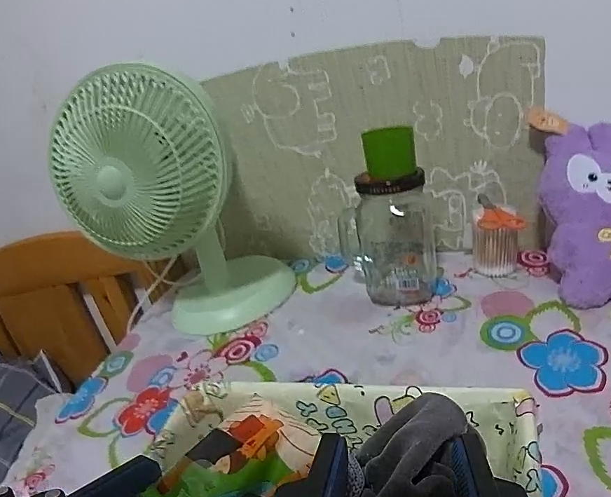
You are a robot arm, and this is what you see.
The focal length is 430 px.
Q1. How far off is the surface at (329, 395) from whoever took this picture? Use centimetres. Round it. Write numbers in words.
A1. twenty-two centimetres

Q2. How far off is the surface at (593, 96) from whoever took this picture? Use centimetres. Round it. Write numbers in words.
A2. forty-two centimetres

Q3. How far off is the surface at (101, 466) from whoever took this picture? Use centimetres. Round it. Write numbers in words.
A3. thirty-four centimetres

